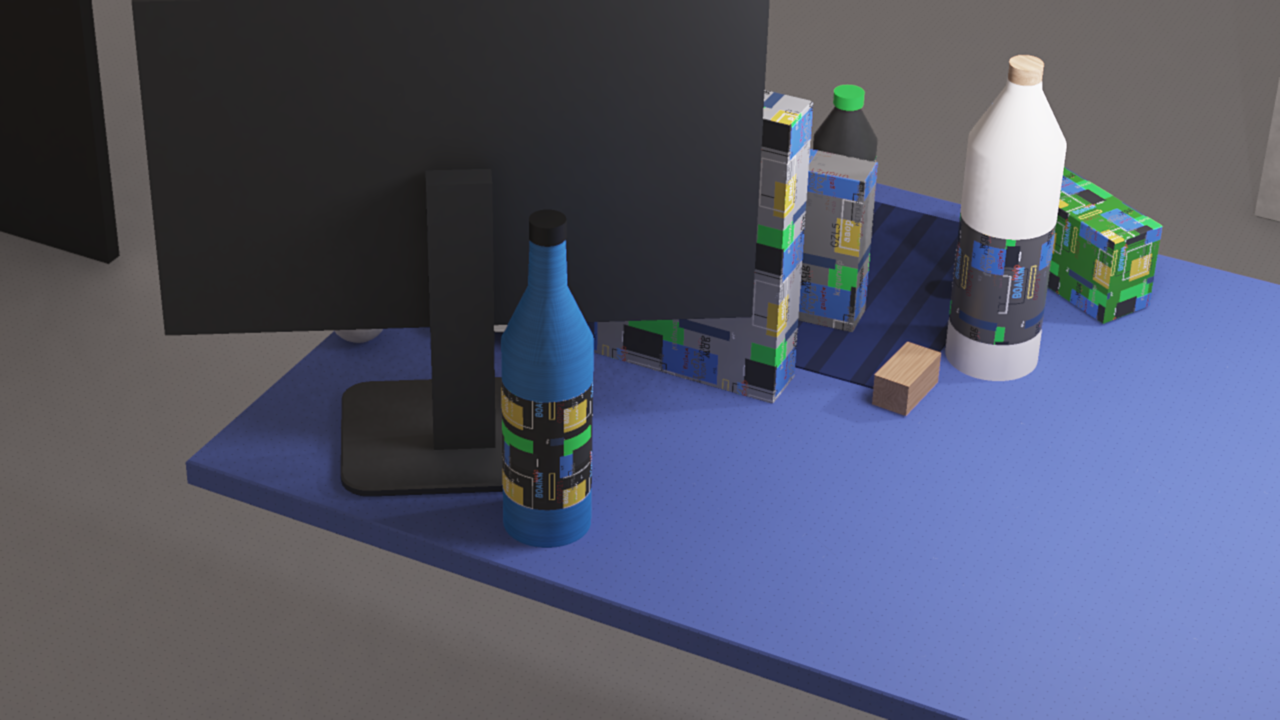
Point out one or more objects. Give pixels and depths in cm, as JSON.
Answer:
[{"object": "bottle", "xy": [547, 400], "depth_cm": 201.4}]

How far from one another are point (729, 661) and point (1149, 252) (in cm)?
67.0

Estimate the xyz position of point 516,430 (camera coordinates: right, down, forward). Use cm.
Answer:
(-10.2, 5.8, 204.2)

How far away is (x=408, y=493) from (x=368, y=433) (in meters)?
0.091

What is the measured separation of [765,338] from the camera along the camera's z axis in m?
2.252

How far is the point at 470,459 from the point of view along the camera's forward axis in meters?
2.186

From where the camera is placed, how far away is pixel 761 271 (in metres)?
2.216

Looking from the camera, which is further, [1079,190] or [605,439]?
[1079,190]

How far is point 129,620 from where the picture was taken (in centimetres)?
340.2

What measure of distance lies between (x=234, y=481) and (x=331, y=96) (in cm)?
37.2

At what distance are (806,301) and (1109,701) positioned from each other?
585 mm

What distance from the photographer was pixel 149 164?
2043 millimetres

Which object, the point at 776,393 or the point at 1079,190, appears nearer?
the point at 776,393

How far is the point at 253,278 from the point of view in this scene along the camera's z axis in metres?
2.113

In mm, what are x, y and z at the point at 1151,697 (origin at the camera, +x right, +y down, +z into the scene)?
(405, 267, 1954)

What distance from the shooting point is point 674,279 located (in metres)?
2.153

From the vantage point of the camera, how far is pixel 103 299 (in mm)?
4092

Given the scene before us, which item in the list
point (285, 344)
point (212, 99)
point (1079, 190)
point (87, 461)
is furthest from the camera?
point (285, 344)
